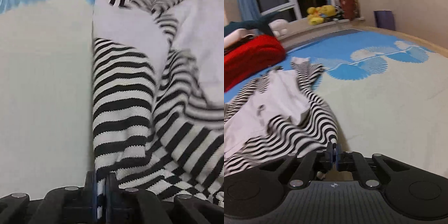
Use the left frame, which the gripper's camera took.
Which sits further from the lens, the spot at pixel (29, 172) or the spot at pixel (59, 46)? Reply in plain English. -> I think the spot at pixel (59, 46).
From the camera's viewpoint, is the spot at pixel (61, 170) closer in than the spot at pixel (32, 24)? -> yes
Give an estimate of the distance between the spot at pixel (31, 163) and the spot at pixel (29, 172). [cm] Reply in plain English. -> I'd say 1.0cm.
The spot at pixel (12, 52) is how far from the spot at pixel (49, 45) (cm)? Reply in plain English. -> roughly 5.2cm
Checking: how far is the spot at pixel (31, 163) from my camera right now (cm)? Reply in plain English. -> About 22.7cm.
